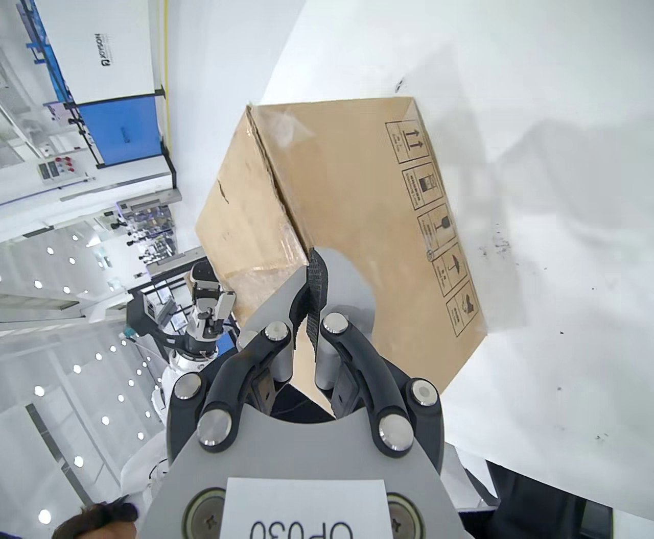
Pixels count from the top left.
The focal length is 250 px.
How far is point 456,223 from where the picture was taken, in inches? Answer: 8.7 in
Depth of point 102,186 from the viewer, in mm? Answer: 3657 mm
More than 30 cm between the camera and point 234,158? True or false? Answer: False
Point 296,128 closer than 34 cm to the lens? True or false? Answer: True
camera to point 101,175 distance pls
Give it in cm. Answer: 365.4 cm
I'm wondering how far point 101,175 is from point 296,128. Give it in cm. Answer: 495.3 cm
